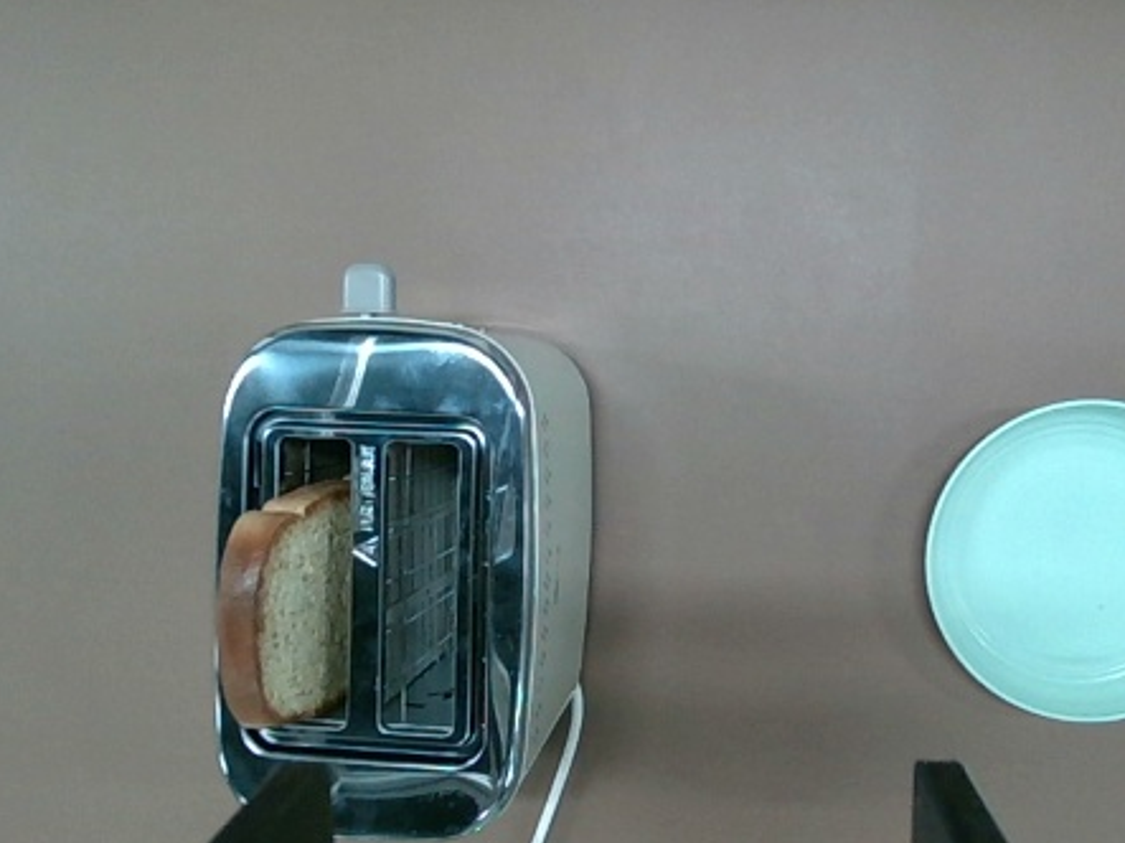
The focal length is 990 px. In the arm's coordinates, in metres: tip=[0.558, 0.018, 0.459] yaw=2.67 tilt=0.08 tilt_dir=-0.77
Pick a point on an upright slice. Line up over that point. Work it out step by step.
Upright slice: at (288, 603)
Going straight down, the gripper lands at: (731, 459)
Offset right in the picture ≈ -0.191 m
Offset up in the picture ≈ -0.039 m
Picture right, in the arm's axes = (cos(yaw), sin(yaw)) = (cos(2.67), sin(2.67)) = (-0.891, 0.454)
Picture up, in the arm's axes = (-sin(yaw), cos(yaw)) = (-0.454, -0.891)
Move = offset right * picture right + offset up * picture up = -0.191 * (-0.891, 0.454) + (-0.039) * (-0.454, -0.891) = (0.188, -0.052) m
Goal = tip + move = (0.558, 0.018) + (0.188, -0.052) = (0.746, -0.034) m
Length of the move = sqrt(0.188^2 + (-0.052)^2) = 0.195 m
Lined up before the move (within 0.02 m)? 0.195 >= 0.02, so no
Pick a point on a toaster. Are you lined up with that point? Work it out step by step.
Toaster: at (529, 526)
Going straight down, the gripper lands at: (731, 459)
Offset right in the picture ≈ -0.088 m
Offset up in the picture ≈ -0.011 m
Picture right, in the arm's axes = (cos(yaw), sin(yaw)) = (cos(2.67), sin(2.67)) = (-0.891, 0.454)
Picture up, in the arm's axes = (-sin(yaw), cos(yaw)) = (-0.454, -0.891)
Move = offset right * picture right + offset up * picture up = -0.088 * (-0.891, 0.454) + (-0.011) * (-0.454, -0.891) = (0.083, -0.030) m
Goal = tip + move = (0.558, 0.018) + (0.083, -0.030) = (0.641, -0.012) m
Length of the move = sqrt(0.083^2 + (-0.030)^2) = 0.088 m
Lined up (within 0.02 m)? 0.088 >= 0.02, so no
